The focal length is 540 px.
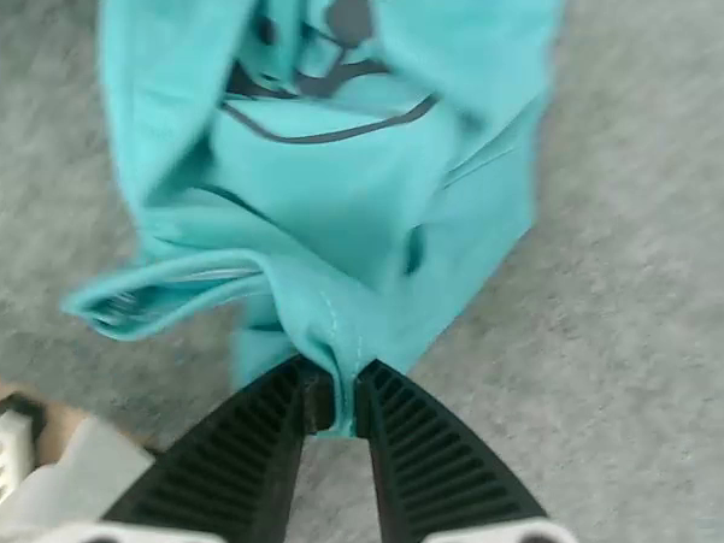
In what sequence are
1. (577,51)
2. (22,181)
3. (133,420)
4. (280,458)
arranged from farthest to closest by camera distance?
(577,51) → (133,420) → (22,181) → (280,458)

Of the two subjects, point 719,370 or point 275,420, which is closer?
point 275,420

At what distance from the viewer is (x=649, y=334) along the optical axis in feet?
0.995

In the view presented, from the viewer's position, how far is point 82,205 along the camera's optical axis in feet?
0.705

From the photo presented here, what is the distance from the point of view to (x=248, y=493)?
9.0cm

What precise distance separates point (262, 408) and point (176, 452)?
0.021 metres

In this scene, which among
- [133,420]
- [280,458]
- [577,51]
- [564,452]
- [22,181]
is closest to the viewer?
[280,458]

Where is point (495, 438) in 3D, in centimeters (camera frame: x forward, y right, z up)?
(28.5, 7.1, -8.9)

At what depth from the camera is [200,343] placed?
0.235 m

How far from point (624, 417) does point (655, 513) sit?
0.073m

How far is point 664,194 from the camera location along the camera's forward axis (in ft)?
0.952

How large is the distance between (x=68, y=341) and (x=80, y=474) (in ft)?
0.271

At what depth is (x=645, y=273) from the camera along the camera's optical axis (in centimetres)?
29.6

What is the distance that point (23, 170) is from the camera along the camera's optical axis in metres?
0.208

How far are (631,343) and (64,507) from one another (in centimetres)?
27.9

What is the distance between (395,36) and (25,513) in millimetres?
177

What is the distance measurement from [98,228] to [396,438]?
0.167 meters

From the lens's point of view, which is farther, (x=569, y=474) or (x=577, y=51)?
(x=569, y=474)

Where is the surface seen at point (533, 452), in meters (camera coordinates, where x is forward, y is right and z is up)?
(0.294, 0.093, -0.099)

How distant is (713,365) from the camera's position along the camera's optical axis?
32.1 cm

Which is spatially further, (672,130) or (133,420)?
(672,130)

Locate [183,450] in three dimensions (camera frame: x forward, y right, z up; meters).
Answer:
(0.095, -0.031, -0.031)

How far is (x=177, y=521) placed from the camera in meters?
0.081
